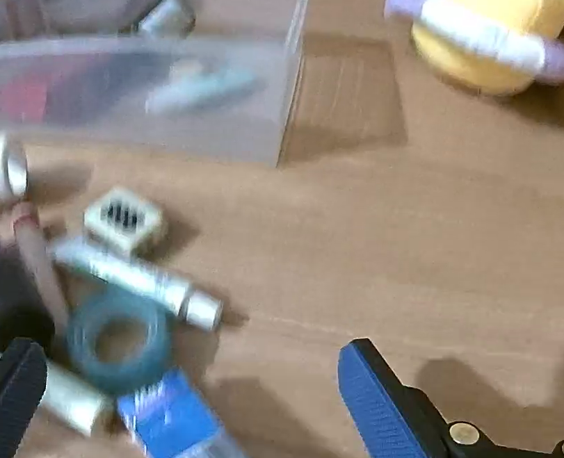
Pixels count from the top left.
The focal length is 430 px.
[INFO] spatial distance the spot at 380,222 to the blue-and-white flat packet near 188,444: 142 mm
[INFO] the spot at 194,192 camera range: 225 mm
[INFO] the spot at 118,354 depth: 159 mm
